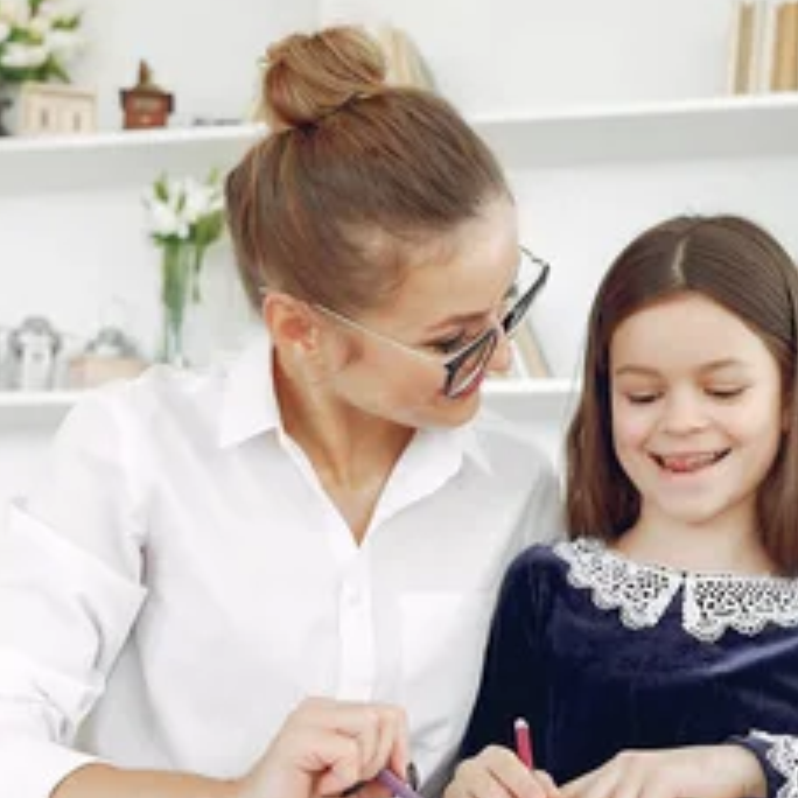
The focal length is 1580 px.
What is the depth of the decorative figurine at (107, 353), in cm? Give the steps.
Endpoints: (68, 385), (135, 341)
Actual span ≈ 16.3 cm
Span in pixels = √((135 - 68)² + (385 - 341)²) = 80 px
Depth = focal length · actual span / span in pixels = 1580 · 16.3 / 80 = 321.9 cm
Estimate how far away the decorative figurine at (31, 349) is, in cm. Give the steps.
Endpoints: (34, 316), (34, 391)
Actual span ≈ 15.6 cm
Span in pixels = 391 - 316 = 75 px
Depth = focal length · actual span / span in pixels = 1580 · 15.6 / 75 = 328.6 cm
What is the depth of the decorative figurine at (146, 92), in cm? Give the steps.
Endpoints: (146, 60), (146, 130)
Actual span ≈ 14.7 cm
Span in pixels = 130 - 60 = 70 px
Depth = focal length · actual span / span in pixels = 1580 · 14.7 / 70 = 331.8 cm
